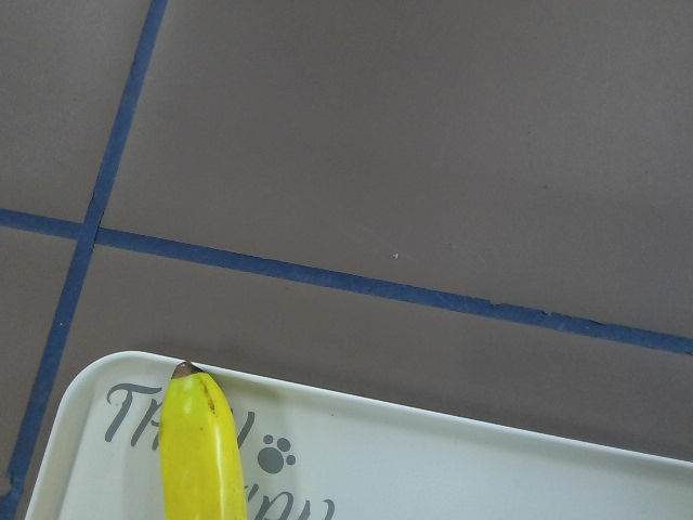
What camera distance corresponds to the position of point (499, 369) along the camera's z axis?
11.24 inches

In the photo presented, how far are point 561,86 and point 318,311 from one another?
0.21 meters

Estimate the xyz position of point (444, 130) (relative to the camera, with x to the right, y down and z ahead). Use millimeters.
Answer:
(61, -82, 314)

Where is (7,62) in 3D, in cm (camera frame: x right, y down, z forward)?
(-20.7, -12.2, 30.5)

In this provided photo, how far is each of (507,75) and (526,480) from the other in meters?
0.24

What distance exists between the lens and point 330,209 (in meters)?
0.30

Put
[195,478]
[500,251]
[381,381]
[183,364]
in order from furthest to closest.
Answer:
[500,251] > [381,381] > [183,364] > [195,478]

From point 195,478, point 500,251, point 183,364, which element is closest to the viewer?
point 195,478

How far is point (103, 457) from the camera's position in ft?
0.85

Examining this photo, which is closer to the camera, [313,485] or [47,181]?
[313,485]

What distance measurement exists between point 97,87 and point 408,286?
0.730ft

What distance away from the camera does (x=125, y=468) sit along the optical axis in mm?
260

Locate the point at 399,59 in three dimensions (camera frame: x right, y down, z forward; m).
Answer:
(0.033, -0.130, 0.322)

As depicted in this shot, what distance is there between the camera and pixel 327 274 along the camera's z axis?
11.44 inches

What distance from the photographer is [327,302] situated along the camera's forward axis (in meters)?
0.29

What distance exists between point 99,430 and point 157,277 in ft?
0.28

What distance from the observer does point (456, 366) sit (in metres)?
0.28

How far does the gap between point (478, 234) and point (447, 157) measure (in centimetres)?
5.1

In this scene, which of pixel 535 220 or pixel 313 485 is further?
pixel 535 220

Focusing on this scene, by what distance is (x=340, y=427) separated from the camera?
27.2 centimetres

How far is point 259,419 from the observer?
270 millimetres

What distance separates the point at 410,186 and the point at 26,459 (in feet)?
0.84
